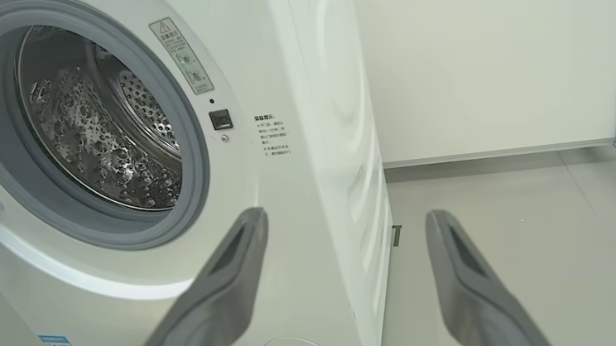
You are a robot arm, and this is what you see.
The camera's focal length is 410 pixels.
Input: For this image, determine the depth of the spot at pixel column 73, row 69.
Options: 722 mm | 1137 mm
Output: 722 mm
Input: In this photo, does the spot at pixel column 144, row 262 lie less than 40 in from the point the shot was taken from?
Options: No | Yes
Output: Yes
